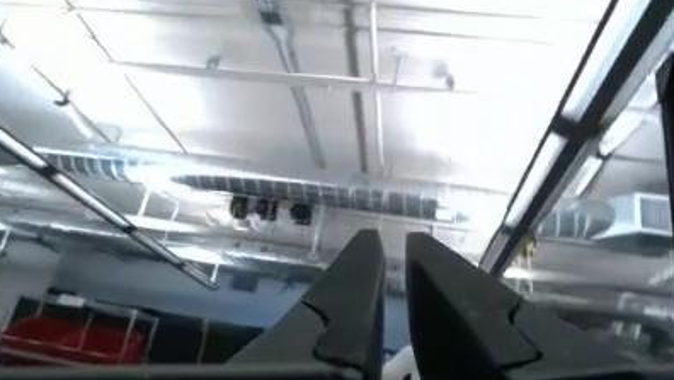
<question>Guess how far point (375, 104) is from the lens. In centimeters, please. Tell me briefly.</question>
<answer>The z-distance from the camera to point (375, 104) is 285.4 cm.</answer>
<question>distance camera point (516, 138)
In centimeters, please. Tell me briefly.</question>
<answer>Looking through the camera, point (516, 138) is about 279.0 cm away.</answer>
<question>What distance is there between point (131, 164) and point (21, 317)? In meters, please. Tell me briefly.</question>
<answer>The 3D distance between point (131, 164) and point (21, 317) comes to 2.265 m.</answer>
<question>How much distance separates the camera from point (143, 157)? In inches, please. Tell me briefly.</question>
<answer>Point (143, 157) appears at a camera distance of 152.3 in.</answer>
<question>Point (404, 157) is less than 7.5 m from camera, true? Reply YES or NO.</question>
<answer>YES.</answer>
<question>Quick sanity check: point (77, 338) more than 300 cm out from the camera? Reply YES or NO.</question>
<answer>YES.</answer>
